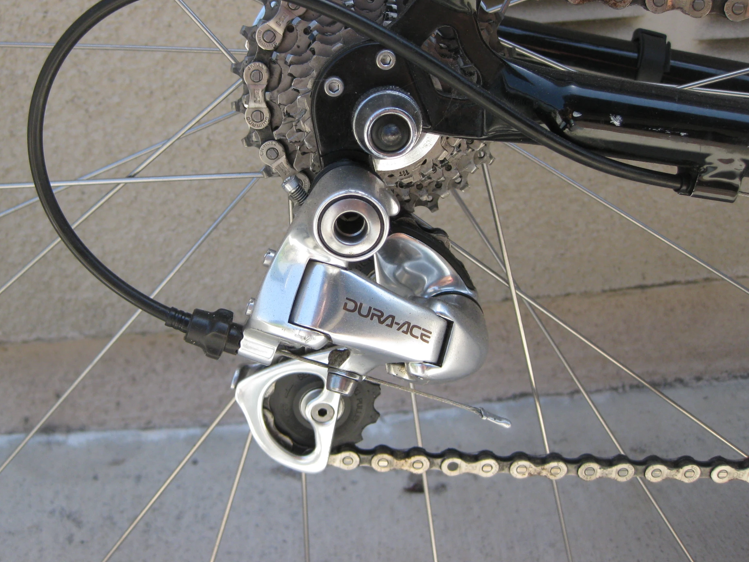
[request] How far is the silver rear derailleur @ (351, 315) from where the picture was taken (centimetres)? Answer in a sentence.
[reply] Along the camera's viewing axis, the silver rear derailleur @ (351, 315) is 34.1 centimetres out.
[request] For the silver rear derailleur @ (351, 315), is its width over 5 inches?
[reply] No
